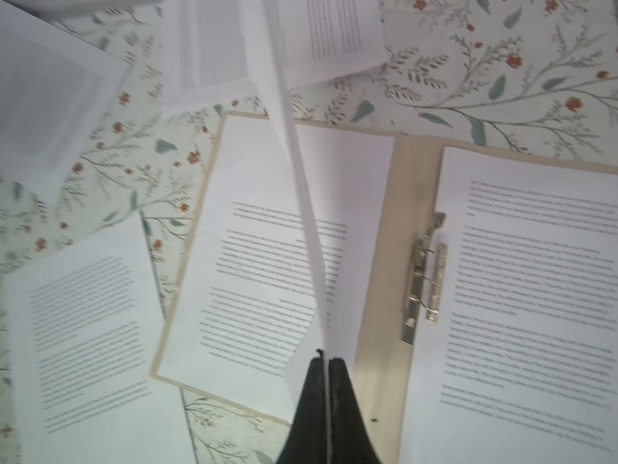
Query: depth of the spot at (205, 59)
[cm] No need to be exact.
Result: About 36 centimeters from the camera.
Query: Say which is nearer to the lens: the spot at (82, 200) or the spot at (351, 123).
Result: the spot at (351, 123)
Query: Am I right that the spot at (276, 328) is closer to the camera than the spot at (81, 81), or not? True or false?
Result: true
